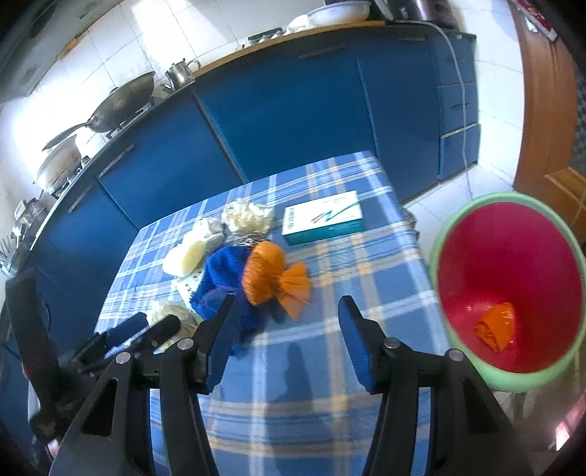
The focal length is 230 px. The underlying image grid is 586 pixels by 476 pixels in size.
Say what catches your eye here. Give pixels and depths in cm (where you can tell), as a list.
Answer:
- orange scrap (496, 327)
- white-teal box (322, 217): 24.4 cm
- blue cloth (219, 275): 18.6 cm
- orange bag (273, 280): 18.5 cm

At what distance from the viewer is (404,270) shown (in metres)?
0.18

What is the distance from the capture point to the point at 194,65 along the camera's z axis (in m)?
0.65

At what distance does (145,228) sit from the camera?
1.605 feet

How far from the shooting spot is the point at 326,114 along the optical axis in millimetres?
590

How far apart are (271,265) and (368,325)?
0.352ft

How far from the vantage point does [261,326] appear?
0.671ft

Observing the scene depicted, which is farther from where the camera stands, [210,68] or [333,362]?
[210,68]

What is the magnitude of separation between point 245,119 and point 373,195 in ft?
1.45

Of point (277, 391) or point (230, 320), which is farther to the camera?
point (277, 391)

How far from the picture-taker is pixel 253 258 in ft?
0.60

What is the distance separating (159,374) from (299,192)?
0.30m

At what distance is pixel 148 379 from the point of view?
6.1 cm

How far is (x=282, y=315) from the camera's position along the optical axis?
204mm

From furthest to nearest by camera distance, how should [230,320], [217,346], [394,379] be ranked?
[230,320] > [217,346] > [394,379]

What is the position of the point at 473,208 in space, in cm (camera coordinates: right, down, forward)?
(24.2, -4.4, 22.4)

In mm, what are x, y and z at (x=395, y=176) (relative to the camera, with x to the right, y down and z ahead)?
(428, -269, 827)

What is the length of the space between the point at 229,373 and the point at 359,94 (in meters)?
0.76
